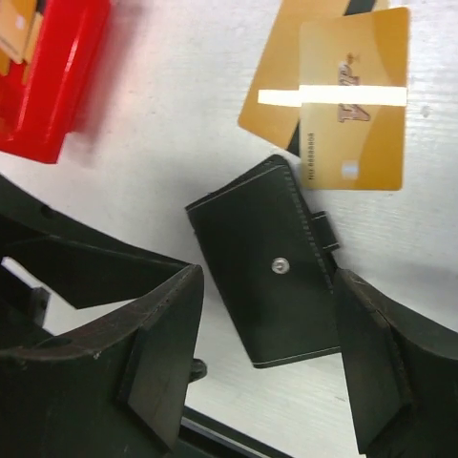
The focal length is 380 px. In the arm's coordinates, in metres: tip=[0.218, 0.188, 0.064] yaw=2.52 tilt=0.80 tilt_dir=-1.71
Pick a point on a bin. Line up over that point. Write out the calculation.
Bin: at (0, 29)
Spot straight below the gripper: (308, 249)
Offset right in the image ≈ -0.251 m
Offset up in the image ≈ 0.140 m
Image right, in the arm's axes = (cos(yaw), sin(yaw)) = (cos(2.52), sin(2.52)) = (-0.813, 0.582)
Image up, in the arm's axes = (-sin(yaw), cos(yaw)) = (-0.582, -0.813)
Move = offset right × image right + offset up × image up = -0.251 × (-0.813, 0.582) + 0.140 × (-0.582, -0.813) = (0.123, -0.260) m
New position = tip + move = (0.218, 0.188) + (0.123, -0.260) = (0.341, -0.072) m
Length of the move = √(0.123² + (-0.260)²) = 0.288 m
Lined up before moving (within 0.02 m)? 0.288 ≥ 0.02, so no
